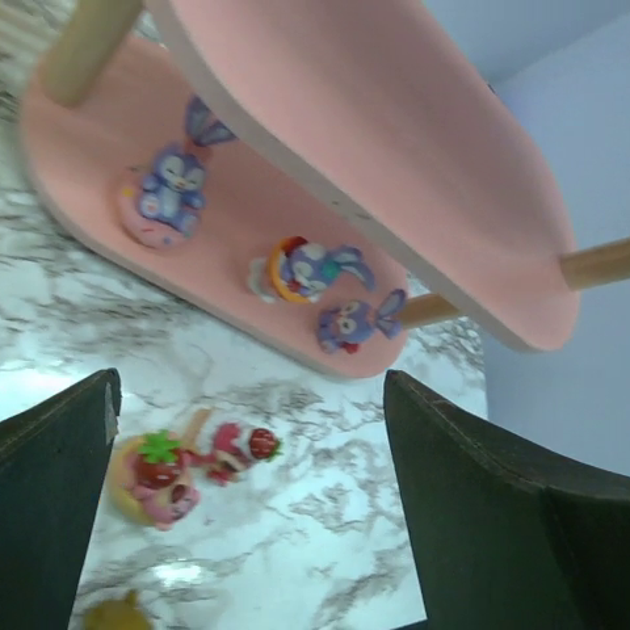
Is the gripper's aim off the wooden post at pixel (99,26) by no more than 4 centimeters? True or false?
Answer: False
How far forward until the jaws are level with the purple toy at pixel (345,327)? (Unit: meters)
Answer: 0.187 meters
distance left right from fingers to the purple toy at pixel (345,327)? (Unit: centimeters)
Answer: Right: 6.7 centimeters
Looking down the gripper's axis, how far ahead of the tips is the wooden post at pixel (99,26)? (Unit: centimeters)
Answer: 21.4 centimeters
